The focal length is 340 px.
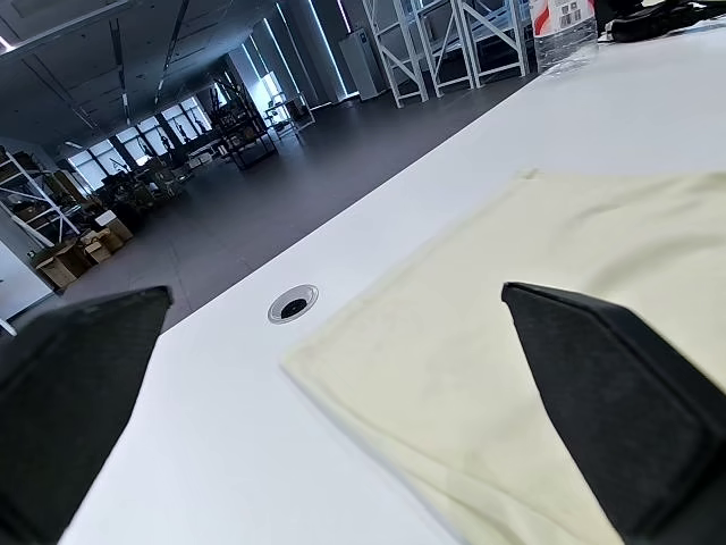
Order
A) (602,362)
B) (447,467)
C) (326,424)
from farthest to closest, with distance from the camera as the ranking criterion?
(326,424) → (447,467) → (602,362)

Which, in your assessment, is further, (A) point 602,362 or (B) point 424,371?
(B) point 424,371

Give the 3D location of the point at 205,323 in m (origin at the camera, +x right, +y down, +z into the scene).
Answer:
(-0.222, 0.050, 0.490)

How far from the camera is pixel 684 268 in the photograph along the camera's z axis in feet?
0.733

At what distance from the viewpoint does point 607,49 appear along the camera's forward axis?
731mm

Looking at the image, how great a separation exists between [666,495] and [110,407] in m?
0.099

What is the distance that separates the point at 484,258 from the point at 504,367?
142 millimetres

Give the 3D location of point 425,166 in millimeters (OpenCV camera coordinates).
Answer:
(124, -233, 659)

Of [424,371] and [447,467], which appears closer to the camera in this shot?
[447,467]

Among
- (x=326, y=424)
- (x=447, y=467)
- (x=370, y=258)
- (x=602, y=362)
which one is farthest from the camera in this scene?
(x=370, y=258)

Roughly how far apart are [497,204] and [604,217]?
127 millimetres

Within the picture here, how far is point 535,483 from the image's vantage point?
16.3 cm

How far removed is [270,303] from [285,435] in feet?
0.753

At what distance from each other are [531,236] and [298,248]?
370 mm

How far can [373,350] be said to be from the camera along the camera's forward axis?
11.44 inches

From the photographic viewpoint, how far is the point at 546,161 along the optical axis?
1.455ft

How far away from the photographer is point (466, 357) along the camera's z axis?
0.242m

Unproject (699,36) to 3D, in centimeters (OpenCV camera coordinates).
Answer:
(60.5, -44.9, 59.1)

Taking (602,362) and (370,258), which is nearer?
(602,362)

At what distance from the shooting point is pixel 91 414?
0.217 feet

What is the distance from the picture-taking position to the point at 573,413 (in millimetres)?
71

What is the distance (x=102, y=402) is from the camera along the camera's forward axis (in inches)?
2.75

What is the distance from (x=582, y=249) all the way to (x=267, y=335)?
32.0 cm
